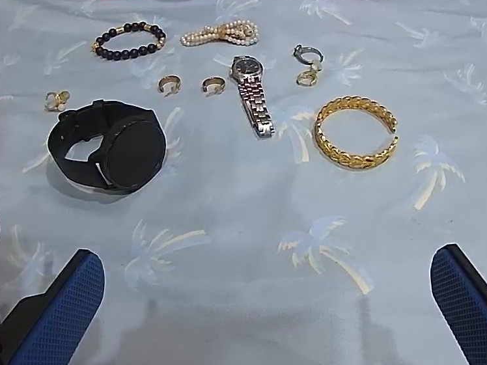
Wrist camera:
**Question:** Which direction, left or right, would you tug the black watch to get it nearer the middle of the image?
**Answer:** Right

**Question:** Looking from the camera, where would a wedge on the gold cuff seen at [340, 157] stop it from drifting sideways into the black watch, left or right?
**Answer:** Left

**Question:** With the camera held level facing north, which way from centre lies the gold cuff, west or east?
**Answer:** East

